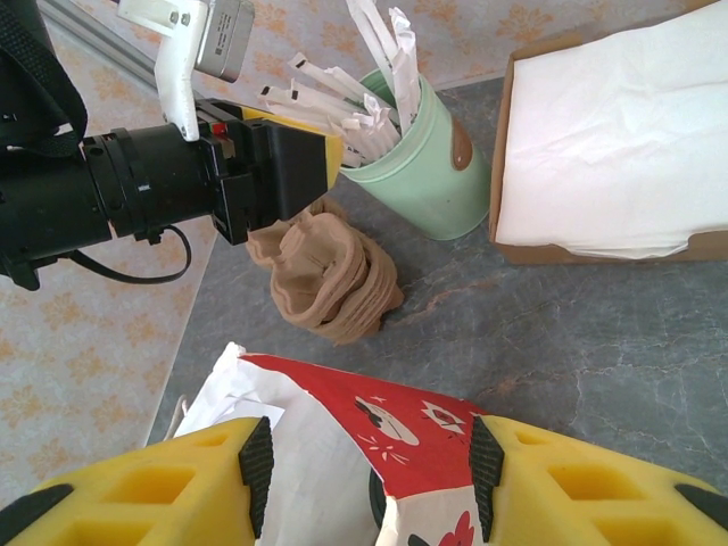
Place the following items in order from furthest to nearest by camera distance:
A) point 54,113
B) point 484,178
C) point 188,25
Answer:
point 484,178, point 188,25, point 54,113

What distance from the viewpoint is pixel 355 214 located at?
580 mm

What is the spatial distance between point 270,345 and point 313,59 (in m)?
0.397

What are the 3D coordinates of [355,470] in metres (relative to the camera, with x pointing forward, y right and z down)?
(0.324, -0.010, 0.147)

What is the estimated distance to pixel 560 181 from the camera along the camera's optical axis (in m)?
0.381

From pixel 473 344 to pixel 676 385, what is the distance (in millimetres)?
162

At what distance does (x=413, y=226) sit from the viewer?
0.516m

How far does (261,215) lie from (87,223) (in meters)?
0.091

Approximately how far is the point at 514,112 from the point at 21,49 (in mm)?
383

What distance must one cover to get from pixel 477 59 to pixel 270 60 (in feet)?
0.981

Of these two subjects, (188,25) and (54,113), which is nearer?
(54,113)

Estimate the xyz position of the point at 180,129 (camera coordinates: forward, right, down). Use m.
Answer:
(0.245, -0.104, -0.078)

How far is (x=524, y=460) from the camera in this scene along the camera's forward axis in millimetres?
70

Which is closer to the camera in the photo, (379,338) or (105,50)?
(379,338)

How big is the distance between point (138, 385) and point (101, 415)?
69 mm

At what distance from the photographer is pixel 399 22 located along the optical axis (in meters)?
0.315

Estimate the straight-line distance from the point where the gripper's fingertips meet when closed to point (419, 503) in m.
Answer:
0.081

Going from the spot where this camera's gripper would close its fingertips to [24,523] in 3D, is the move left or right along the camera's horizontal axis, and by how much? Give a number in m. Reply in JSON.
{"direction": "left", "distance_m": 0.044}

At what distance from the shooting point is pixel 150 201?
9.36 inches

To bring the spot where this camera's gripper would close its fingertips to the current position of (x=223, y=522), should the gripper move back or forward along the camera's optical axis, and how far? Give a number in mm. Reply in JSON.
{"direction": "back", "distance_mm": 26}

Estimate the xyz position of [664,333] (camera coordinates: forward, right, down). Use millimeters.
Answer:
(336, 226, 49)

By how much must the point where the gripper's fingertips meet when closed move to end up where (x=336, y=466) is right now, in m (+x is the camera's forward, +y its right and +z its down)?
(0.213, -0.023, 0.102)

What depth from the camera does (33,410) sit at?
0.645 metres

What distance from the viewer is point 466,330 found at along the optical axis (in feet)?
1.423

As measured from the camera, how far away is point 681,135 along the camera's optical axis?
1.098 feet

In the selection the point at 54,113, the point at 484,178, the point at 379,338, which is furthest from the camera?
the point at 379,338
